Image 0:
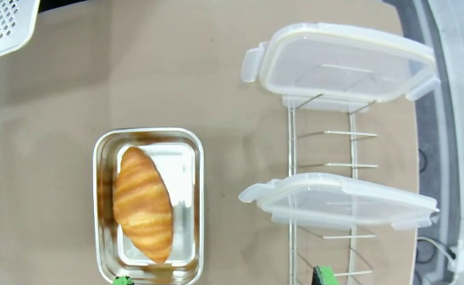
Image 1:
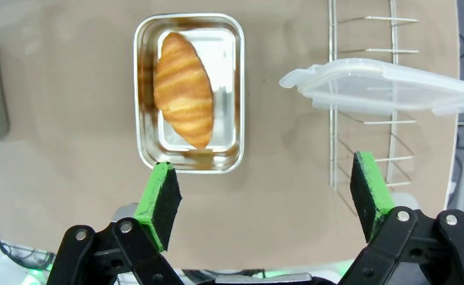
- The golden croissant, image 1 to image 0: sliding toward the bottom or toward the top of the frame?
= toward the bottom
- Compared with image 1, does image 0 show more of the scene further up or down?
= up
